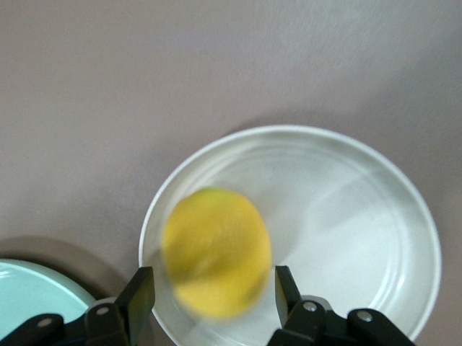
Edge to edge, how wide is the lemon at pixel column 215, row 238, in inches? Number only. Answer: 2.9
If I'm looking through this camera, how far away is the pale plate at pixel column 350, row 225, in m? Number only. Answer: 0.193
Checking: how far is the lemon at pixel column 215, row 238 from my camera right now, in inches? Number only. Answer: 7.3
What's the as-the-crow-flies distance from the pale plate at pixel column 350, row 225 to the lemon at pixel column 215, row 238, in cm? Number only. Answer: 9.4
